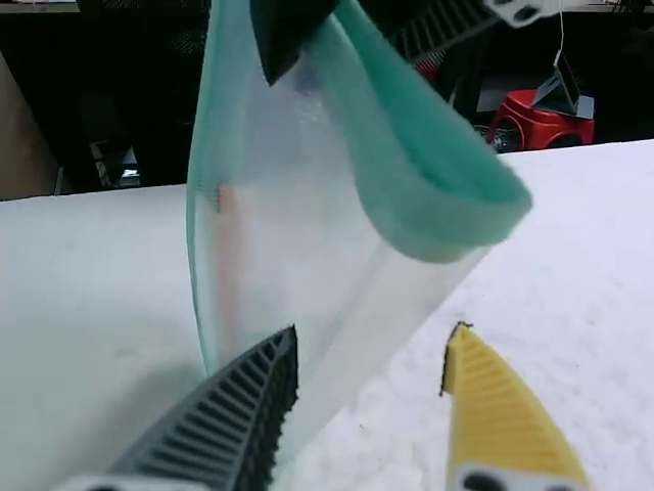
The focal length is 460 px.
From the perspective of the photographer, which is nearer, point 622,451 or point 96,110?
point 622,451

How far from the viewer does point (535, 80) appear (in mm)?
1820

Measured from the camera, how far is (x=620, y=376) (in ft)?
0.99

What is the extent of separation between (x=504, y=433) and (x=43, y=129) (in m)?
1.43

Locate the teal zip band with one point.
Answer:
[429, 195]

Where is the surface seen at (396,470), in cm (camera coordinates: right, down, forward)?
(3.7, 11.9, 24.6)

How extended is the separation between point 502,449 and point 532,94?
73.04 inches

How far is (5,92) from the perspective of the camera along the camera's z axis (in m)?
1.04

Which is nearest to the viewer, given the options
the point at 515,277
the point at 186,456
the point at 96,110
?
the point at 186,456

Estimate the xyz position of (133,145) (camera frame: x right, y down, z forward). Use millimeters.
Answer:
(-262, -134, 624)

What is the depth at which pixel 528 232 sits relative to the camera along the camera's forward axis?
429mm

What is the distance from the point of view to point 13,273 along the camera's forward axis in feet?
1.16

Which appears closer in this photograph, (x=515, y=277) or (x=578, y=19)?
(x=515, y=277)

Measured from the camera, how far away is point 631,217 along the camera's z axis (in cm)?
45.8

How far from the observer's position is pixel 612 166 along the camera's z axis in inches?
21.43

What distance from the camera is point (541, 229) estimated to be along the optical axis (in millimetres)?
434

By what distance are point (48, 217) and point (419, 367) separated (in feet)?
1.12
